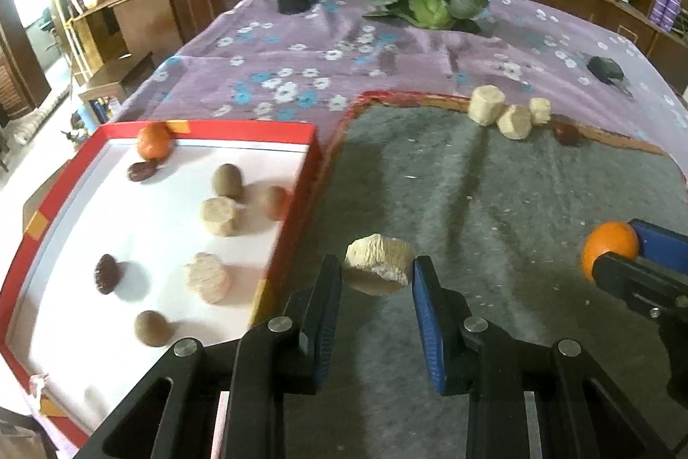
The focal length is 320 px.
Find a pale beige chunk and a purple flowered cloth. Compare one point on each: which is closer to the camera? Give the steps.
Pale beige chunk: at (378, 270), depth ≈ 11.3 cm
Purple flowered cloth: at (328, 61), depth ≈ 34.3 cm
Comparison: 11.3 < 34.3
Closer to the camera: pale beige chunk
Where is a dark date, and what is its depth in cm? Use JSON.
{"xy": [566, 133], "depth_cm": 25.0}
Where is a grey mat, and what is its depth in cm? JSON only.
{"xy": [481, 225], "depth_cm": 20.6}
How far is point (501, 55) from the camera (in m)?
0.357
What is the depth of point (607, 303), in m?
0.166
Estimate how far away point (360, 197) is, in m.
0.218
